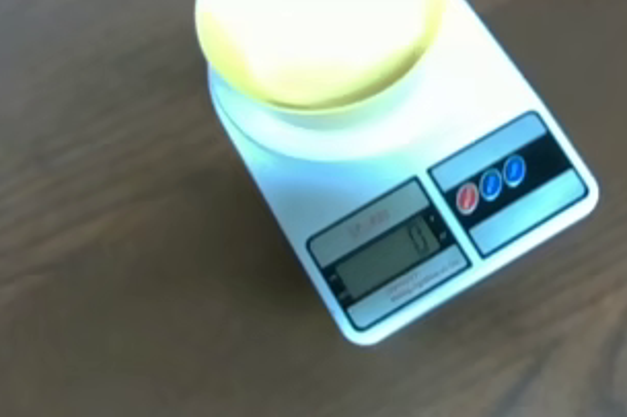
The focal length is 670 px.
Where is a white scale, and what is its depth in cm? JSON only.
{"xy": [406, 218], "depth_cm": 34.3}
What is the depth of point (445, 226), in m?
0.343
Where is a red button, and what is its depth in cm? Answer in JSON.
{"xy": [465, 198], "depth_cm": 34.6}
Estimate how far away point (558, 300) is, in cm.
34.7
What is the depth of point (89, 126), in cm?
39.4
